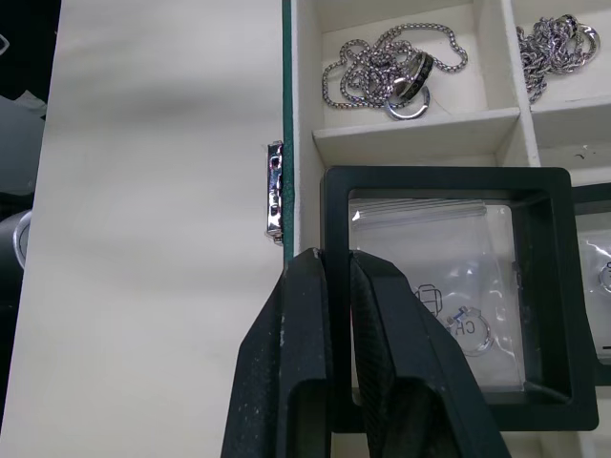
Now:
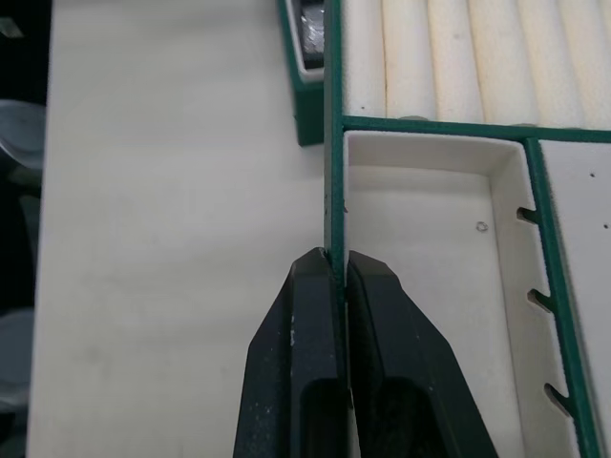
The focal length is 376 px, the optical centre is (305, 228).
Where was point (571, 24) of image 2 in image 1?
out of view
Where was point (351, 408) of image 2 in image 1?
on the gripper
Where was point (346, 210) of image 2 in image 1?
moved
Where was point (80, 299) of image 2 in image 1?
out of view
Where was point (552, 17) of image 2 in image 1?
out of view
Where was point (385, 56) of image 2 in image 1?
out of view
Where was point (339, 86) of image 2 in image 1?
moved
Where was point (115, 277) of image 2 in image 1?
out of view
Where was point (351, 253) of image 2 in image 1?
on the gripper
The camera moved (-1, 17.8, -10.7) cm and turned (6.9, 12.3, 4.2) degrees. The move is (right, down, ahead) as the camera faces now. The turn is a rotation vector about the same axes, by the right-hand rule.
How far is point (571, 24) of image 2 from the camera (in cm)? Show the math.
Match in image 1: out of view, so can't triangulate
Depth by eye ~ 12.5 cm
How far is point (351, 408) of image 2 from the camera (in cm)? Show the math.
Match in image 1: it moves with the camera, so can't triangulate
Depth by eye ~ 6.8 cm
